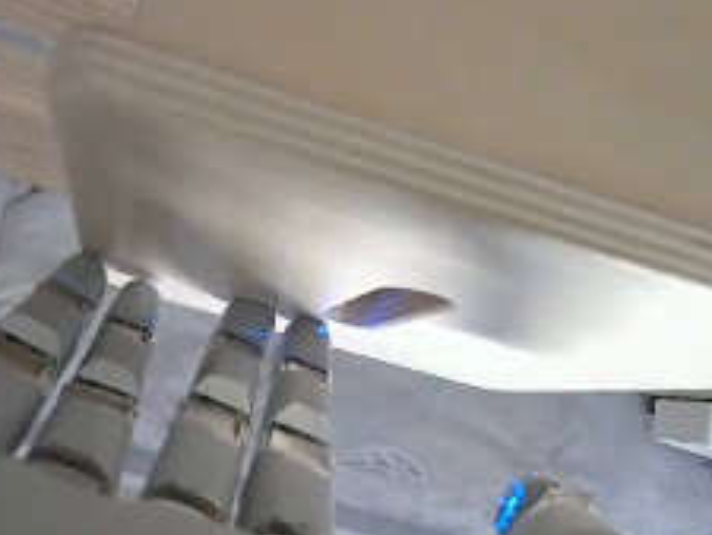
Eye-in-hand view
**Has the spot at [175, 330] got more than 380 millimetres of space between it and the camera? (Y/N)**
Y

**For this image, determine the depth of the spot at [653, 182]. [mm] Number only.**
98

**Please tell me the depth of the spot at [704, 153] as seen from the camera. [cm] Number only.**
10.1

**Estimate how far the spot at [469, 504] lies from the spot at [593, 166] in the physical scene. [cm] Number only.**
67.5

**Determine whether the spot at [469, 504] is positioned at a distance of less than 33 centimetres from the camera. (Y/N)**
N

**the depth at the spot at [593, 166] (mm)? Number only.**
95

